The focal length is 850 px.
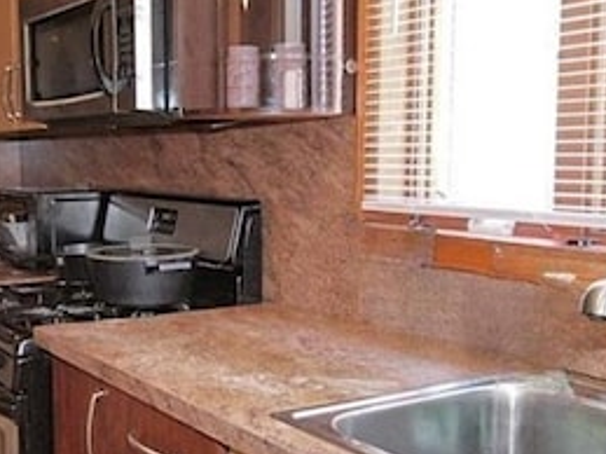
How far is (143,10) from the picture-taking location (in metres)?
1.84

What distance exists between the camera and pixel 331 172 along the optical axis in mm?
1895

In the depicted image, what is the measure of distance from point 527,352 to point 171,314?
79 cm

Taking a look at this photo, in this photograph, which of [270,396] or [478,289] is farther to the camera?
[478,289]

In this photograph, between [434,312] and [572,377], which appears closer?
[572,377]

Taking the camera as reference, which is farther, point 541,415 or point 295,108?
point 295,108

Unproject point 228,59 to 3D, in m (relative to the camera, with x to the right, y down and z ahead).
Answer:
(-0.17, -0.37, 1.90)

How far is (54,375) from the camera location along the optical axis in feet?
5.38

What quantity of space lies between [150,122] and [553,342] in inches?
43.7

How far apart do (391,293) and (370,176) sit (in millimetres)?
246

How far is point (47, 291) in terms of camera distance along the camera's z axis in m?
2.22

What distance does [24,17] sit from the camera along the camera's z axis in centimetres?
235

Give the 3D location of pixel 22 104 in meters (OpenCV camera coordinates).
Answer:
(-0.82, -0.36, 2.44)

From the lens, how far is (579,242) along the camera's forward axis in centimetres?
145

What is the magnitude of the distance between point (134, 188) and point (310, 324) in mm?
1054

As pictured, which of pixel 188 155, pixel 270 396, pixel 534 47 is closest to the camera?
pixel 270 396

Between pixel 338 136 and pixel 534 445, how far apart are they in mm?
809

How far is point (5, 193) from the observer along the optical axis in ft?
8.89

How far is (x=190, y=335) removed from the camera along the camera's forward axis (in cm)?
166

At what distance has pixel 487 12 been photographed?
1588 mm

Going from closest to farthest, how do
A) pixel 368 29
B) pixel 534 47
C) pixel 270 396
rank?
1. pixel 270 396
2. pixel 534 47
3. pixel 368 29

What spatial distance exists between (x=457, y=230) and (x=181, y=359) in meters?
0.58

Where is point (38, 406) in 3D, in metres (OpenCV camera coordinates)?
(-0.53, 0.36, 1.66)
